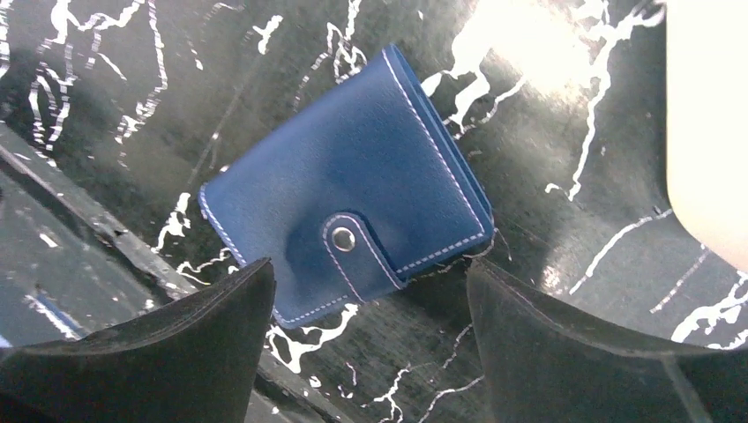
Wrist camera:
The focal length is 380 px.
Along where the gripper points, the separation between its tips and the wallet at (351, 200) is 0.7 in.
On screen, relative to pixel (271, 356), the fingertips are higher.
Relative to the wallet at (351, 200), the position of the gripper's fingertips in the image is lower.
